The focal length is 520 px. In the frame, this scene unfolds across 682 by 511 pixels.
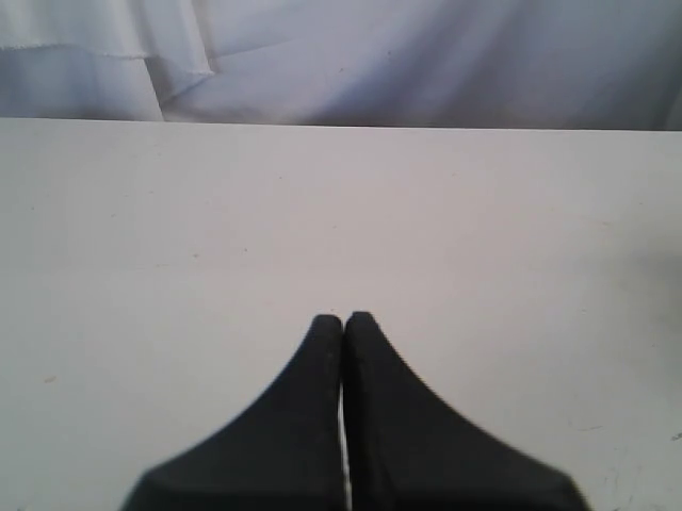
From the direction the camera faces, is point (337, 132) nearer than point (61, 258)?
No

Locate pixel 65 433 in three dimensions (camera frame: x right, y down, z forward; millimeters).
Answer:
(-159, 118, 309)

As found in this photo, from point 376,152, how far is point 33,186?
0.375 meters

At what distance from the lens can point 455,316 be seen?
0.387 meters

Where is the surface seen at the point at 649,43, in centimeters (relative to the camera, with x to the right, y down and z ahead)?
(44.4, -27.1, 75.8)

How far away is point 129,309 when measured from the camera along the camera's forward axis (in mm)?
398

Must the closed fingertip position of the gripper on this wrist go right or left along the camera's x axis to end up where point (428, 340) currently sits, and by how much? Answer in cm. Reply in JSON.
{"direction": "right", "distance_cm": 6.1}

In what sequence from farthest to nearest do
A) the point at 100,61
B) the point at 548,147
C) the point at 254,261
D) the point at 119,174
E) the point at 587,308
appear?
the point at 100,61
the point at 548,147
the point at 119,174
the point at 254,261
the point at 587,308

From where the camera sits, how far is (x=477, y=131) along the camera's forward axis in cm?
67.1

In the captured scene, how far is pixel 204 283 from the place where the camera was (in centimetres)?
42.3

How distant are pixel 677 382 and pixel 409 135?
0.413m

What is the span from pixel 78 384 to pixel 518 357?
288 mm

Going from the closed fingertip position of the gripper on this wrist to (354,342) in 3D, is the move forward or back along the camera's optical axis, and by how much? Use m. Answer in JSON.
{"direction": "back", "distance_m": 0.020}

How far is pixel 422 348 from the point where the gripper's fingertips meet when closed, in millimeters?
253

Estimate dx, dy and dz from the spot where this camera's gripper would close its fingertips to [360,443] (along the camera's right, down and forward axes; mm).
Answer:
(2, 1, -39)

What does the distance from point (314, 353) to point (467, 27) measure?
2.484 ft

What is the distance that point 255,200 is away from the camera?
531 millimetres

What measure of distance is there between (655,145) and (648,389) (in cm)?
40.1

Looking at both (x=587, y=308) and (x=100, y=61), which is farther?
(x=100, y=61)

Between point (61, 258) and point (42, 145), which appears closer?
point (61, 258)

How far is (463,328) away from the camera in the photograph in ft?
1.238

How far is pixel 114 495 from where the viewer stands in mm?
278

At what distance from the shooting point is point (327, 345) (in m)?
0.098

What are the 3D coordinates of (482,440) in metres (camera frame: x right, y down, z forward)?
(0.018, 0.027, 0.068)

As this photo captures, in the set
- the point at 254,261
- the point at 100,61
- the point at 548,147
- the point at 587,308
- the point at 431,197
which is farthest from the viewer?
the point at 100,61

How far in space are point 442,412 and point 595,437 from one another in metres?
0.279

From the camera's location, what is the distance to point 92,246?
0.468 metres
